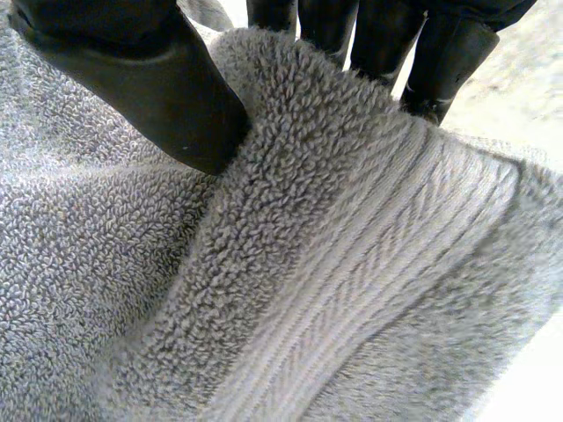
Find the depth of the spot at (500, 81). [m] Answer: 0.531 m.
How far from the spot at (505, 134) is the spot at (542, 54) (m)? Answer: 0.116 m.
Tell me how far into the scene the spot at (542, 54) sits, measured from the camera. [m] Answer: 0.493 m.
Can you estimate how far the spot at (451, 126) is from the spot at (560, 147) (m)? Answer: 0.155 m.
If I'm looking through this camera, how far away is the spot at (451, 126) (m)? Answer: 0.592 m.
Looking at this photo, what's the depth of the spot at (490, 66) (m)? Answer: 0.537 m.
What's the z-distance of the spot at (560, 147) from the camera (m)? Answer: 0.498 m.
